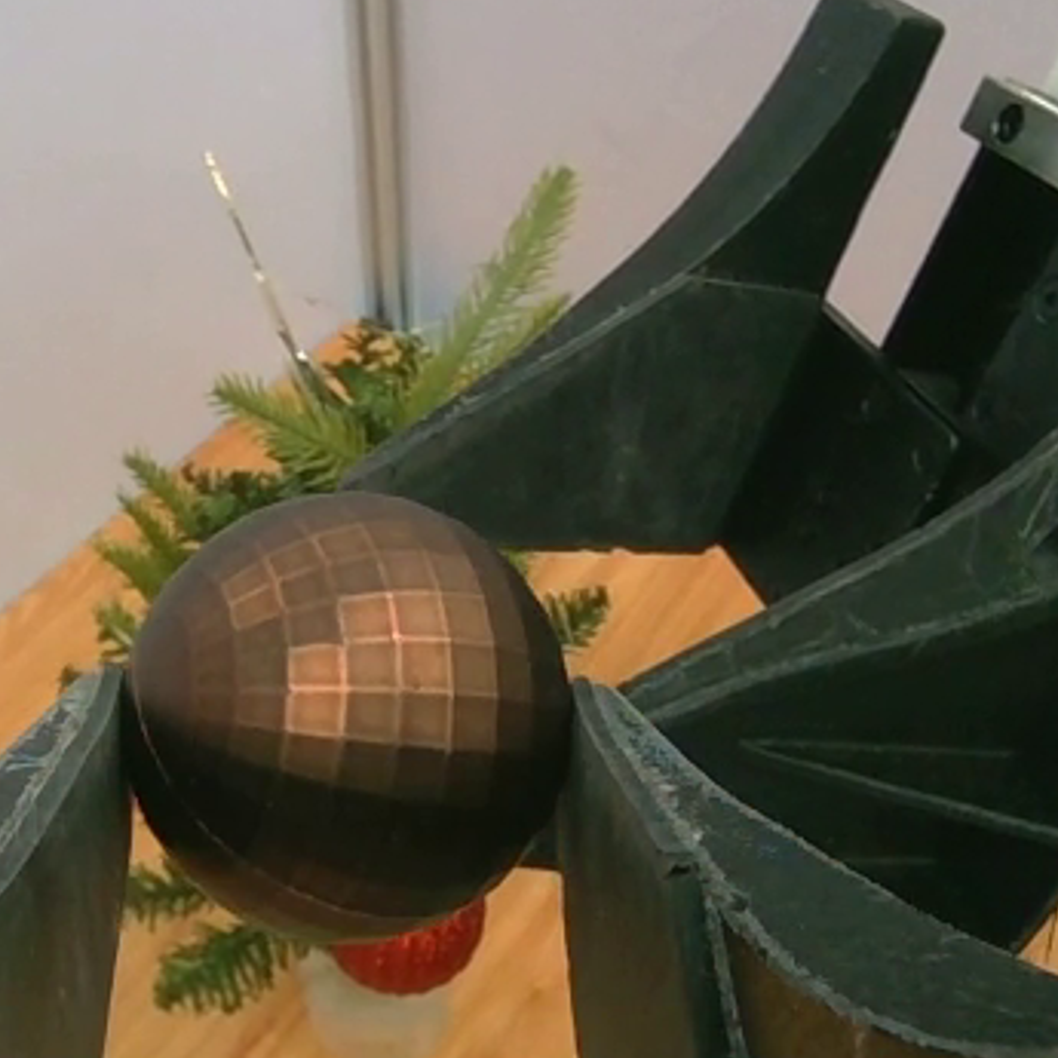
- Of the right or left border of the picture, which does the brown faceted ball @ (351, 691) sit away from?
= right
- Which way, right or left, is the wrong direction to pan the camera to centre the brown faceted ball @ (351, 691)?
= right
